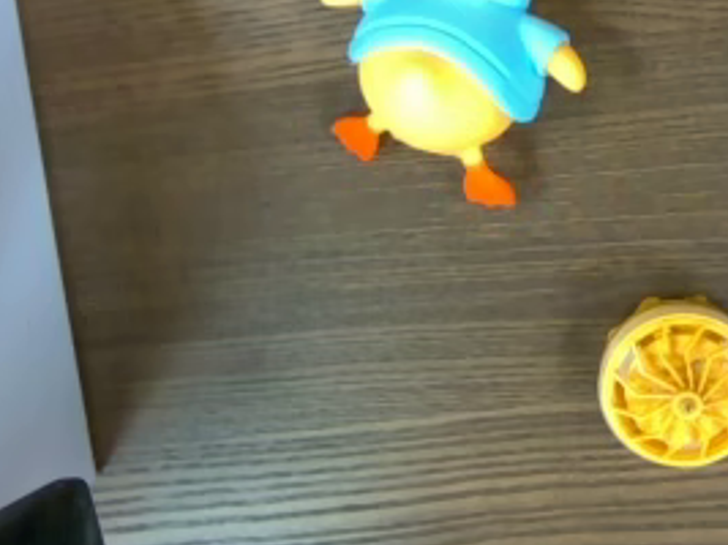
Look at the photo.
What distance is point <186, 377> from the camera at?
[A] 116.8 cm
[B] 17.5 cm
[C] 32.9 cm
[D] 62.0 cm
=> [C] 32.9 cm
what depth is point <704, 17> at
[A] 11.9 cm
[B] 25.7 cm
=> [B] 25.7 cm
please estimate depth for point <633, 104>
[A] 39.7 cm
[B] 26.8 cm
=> [B] 26.8 cm
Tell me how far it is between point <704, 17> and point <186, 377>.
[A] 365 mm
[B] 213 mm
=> [B] 213 mm
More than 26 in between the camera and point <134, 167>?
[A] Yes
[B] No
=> [B] No
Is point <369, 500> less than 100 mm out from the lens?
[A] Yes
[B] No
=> [B] No
